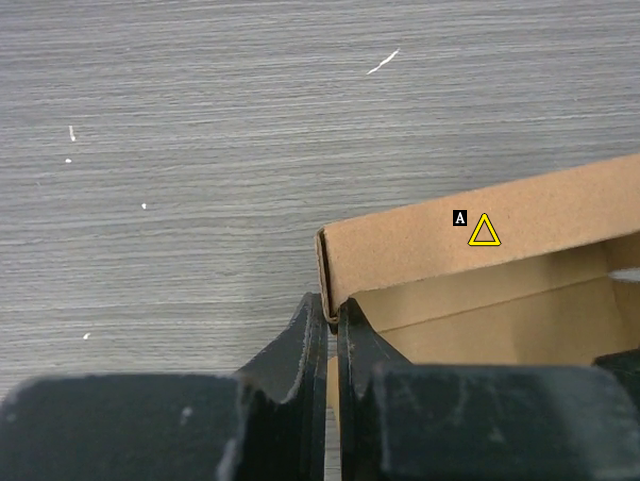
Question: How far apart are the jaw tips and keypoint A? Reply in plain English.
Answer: Around 6.2 cm, I'd say.

